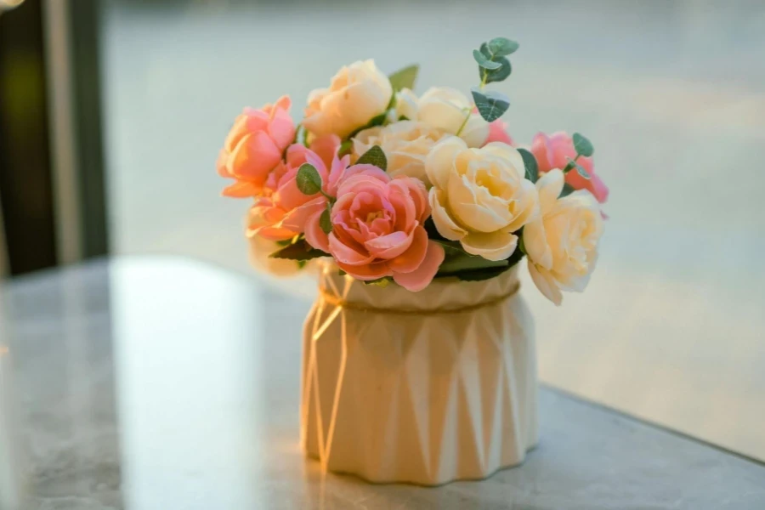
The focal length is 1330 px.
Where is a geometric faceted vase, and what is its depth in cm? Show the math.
Pixel: (418, 378)
Edges: (303, 382), (535, 376)
Size in pixels = sqrt((535 - 303)**2 + (382 - 376)**2) = 232 px
Physical size ~ 11.7 cm
Depth = focal length * physical size / size in pixels = 1330 * 11.7 / 232 = 67.1 cm
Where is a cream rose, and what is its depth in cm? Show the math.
Pixel: (563, 238)
Edges: (558, 304), (561, 172)
Size in pixels = sqrt((561 - 558)**2 + (304 - 172)**2) = 132 px
Physical size ~ 6.3 cm
Depth = focal length * physical size / size in pixels = 1330 * 6.3 / 132 = 63.5 cm
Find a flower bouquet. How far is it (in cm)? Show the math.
Pixel: (418, 262)
Edges: (391, 75), (445, 479)
Size in pixels = sqrt((445 - 391)**2 + (479 - 75)**2) = 408 px
Physical size ~ 20.1 cm
Depth = focal length * physical size / size in pixels = 1330 * 20.1 / 408 = 65.5 cm
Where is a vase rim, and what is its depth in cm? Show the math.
Pixel: (419, 300)
Edges: (319, 290), (516, 293)
Size in pixels = sqrt((516 - 319)**2 + (293 - 290)**2) = 197 px
Physical size ~ 9.8 cm
Depth = focal length * physical size / size in pixels = 1330 * 9.8 / 197 = 66.2 cm
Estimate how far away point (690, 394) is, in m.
0.813
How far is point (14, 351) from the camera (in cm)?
87.9
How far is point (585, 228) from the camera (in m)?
0.629
